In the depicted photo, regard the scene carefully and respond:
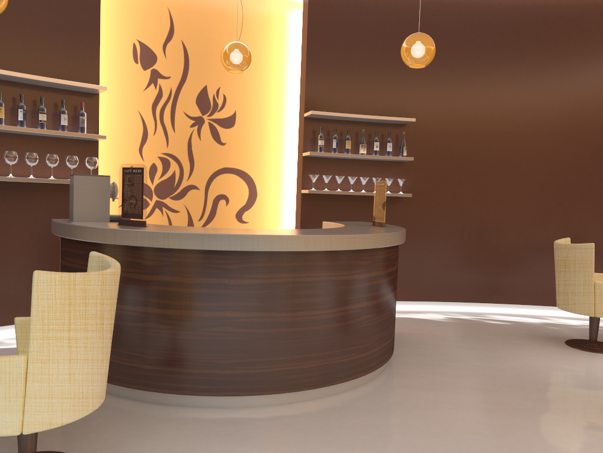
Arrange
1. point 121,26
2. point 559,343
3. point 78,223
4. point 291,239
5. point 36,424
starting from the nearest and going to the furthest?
point 36,424, point 291,239, point 78,223, point 559,343, point 121,26

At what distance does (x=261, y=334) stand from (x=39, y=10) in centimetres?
359

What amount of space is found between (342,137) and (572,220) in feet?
9.73

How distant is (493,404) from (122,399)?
7.98 feet

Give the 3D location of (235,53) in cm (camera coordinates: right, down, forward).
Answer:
(-61, -160, 485)

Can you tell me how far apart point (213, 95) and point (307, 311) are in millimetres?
3772

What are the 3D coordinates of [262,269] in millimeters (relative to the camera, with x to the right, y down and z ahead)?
(-238, 267, 3220)

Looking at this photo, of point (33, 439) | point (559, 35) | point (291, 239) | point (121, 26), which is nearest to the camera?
point (33, 439)

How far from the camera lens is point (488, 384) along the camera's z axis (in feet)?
12.7

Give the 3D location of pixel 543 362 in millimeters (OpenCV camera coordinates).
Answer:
(2069, 1159, 4459)

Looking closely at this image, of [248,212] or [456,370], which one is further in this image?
[248,212]

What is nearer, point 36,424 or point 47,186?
point 36,424

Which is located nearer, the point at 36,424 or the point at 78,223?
the point at 36,424

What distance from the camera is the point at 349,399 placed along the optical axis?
348 cm

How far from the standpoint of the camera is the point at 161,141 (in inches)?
238

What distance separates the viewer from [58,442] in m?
2.75

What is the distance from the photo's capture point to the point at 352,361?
3592mm

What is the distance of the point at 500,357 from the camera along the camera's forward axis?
14.9 ft

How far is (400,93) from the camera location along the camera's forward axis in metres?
6.22

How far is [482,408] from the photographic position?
342 centimetres

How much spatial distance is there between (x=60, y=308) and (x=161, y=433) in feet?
3.86

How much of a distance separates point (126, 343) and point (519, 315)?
189 inches

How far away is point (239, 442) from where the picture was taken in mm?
2833
